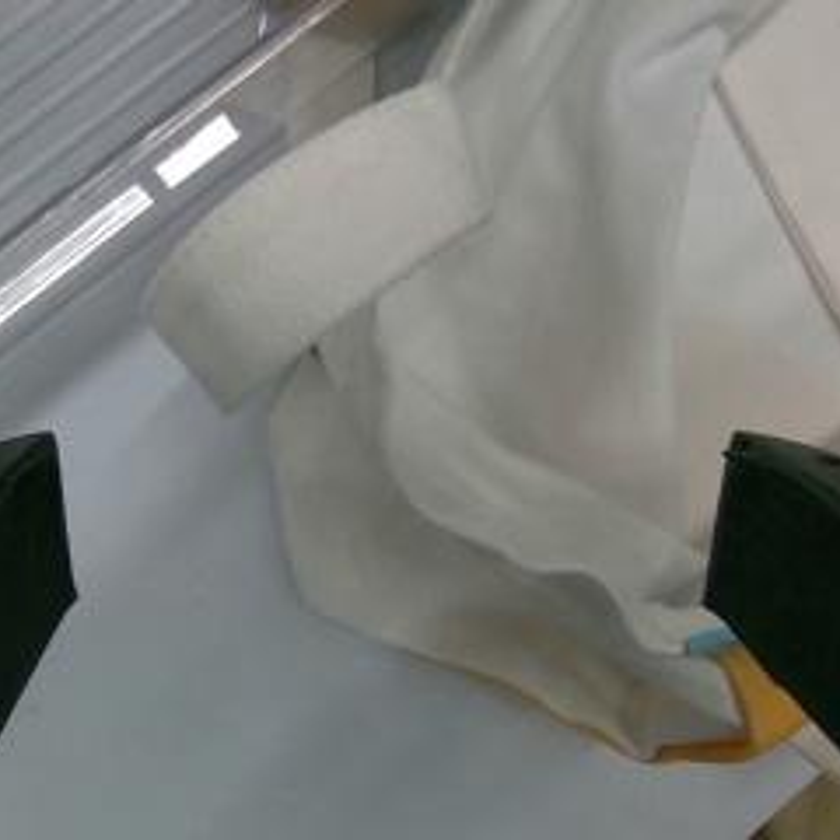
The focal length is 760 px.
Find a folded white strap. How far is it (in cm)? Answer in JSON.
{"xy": [313, 264], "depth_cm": 10.6}
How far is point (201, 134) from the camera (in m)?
0.203
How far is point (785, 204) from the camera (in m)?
0.226
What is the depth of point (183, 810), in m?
0.219
